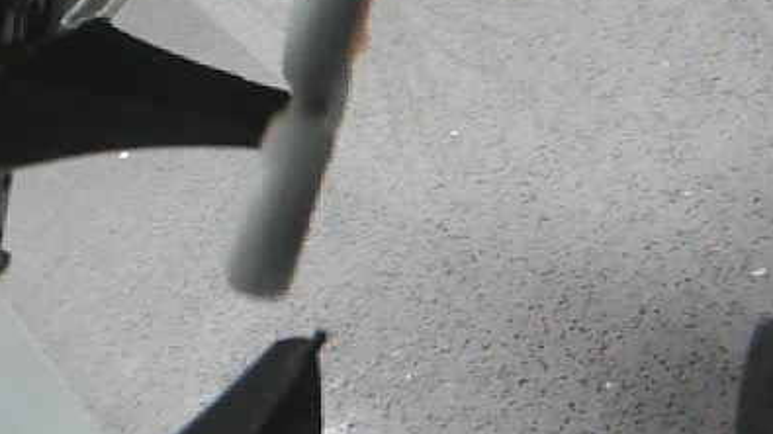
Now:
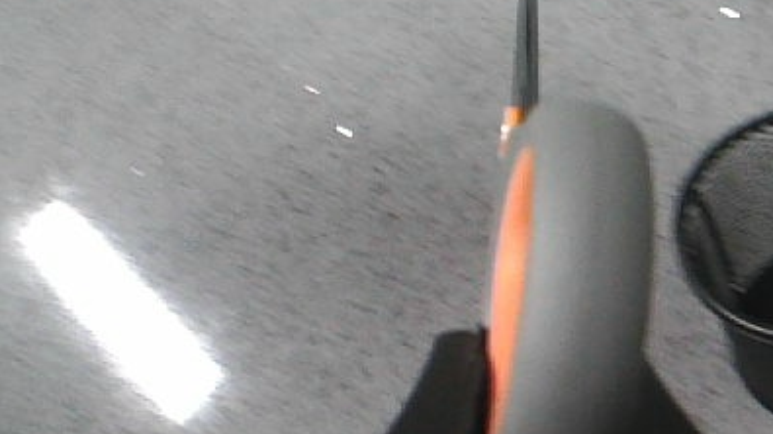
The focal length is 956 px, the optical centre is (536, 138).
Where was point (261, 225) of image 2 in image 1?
[423, 260]
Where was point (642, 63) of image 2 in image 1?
[765, 21]
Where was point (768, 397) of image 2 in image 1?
out of view
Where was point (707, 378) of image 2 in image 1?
out of view
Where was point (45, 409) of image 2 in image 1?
out of view
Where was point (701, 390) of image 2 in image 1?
out of view
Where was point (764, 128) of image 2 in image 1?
out of view
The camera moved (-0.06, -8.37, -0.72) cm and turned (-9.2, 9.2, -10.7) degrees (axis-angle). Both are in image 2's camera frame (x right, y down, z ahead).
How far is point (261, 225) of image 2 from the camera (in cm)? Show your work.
In image 1: (423, 260)
Lens distortion: small
With the camera's turn undone = (423, 260) rotated by (9.2, -9.2, 10.7) degrees = (258, 70)
Shift in y = 70 - 225 = -155 px
Pixels from centre = 70 - 138 = -68 px
Depth = (focal length × move down - pixels from centre × move ahead) / shift = (956 × (-8.37) - (-68) × (-0.72)) / (-155) = (-8001.72 - 48.96) / (-155) = -8050.68 / (-155) = 51.9 cm
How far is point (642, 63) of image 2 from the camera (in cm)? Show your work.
In image 1: (765, 21)
Lens distortion: small
With the camera's turn undone = (765, 21) rotated by (9.2, -9.2, 10.7) degrees = (644, -102)
Shift in y = -102 - 63 = -165 px
Pixels from centre = -102 - 138 = -240 px
Depth = (focal length × move down - pixels from centre × move ahead) / shift = (956 × (-8.37) - (-240) × (-0.72)) / (-165) = (-8001.72 - 172.8) / (-165) = -8174.52 / (-165) = 49.5 cm
